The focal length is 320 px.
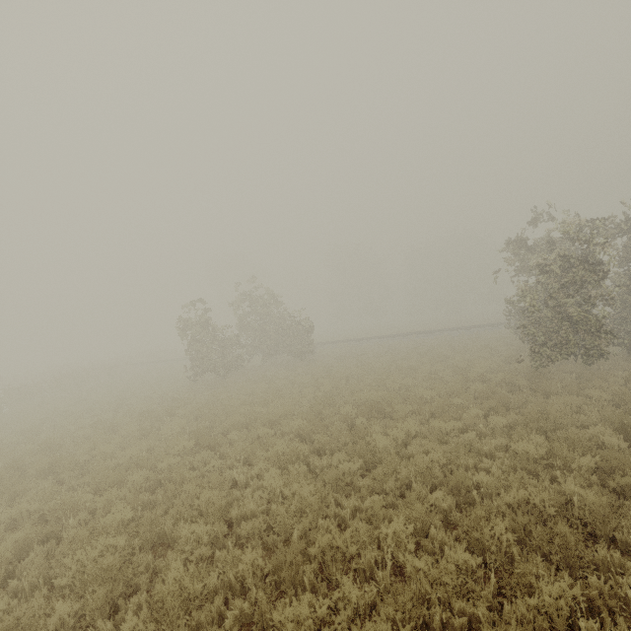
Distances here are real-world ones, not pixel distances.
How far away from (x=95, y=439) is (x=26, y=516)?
456 centimetres

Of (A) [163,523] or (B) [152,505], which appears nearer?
(A) [163,523]

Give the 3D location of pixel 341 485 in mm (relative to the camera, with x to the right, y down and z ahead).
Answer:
(561, 3651, 6773)

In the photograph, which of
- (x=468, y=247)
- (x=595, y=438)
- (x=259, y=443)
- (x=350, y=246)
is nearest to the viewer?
(x=595, y=438)

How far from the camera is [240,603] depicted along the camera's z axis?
13.8 feet

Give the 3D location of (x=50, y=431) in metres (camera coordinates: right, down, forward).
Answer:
(-11.74, 5.14, 13.99)

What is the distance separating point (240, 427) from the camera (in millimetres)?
11539

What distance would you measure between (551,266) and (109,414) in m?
20.2

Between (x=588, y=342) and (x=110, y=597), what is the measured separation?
46.6 ft

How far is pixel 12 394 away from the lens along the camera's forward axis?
21.8m

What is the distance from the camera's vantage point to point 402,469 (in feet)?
21.7

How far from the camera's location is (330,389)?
15.3 m

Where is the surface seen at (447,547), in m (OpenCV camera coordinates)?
(1.89, 3.34, 4.54)

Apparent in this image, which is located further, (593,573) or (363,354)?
(363,354)

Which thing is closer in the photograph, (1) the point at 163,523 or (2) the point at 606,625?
(2) the point at 606,625

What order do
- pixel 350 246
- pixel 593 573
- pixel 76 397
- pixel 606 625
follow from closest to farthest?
1. pixel 606 625
2. pixel 593 573
3. pixel 76 397
4. pixel 350 246

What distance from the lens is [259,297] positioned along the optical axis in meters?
24.5

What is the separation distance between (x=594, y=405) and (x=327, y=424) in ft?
26.1

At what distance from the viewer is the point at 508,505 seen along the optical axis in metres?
5.68

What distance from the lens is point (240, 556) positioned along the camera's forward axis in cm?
476

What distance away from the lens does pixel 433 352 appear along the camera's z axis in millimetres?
20844
